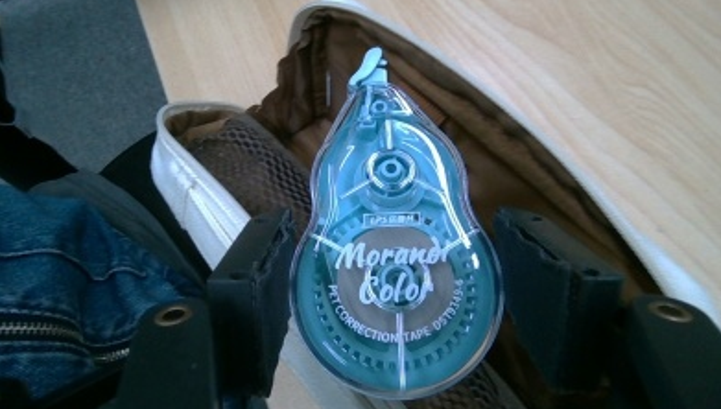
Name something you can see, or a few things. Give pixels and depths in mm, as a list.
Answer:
- pencil case [248, 170]: 176 mm
- teal correction tape dispenser [393, 253]: 84 mm

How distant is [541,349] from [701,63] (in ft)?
0.921

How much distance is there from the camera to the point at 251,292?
6.7cm

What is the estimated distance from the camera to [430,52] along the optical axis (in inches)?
5.59

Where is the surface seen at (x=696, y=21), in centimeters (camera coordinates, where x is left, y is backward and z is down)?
(-22.3, -26.6, -12.2)

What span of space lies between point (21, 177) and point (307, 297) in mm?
470

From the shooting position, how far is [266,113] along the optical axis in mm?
216

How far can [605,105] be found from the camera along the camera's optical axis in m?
0.249

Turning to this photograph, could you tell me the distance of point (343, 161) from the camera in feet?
0.298

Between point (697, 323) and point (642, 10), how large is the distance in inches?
11.57

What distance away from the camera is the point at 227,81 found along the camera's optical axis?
27.4cm

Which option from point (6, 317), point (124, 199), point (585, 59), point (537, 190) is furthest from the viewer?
point (124, 199)

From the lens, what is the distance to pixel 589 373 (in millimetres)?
72

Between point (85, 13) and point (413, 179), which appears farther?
point (85, 13)

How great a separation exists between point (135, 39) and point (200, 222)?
3.947ft

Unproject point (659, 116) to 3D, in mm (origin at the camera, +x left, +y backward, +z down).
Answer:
(-183, -244, -54)

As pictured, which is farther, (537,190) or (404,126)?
(537,190)

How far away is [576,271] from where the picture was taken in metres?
0.068
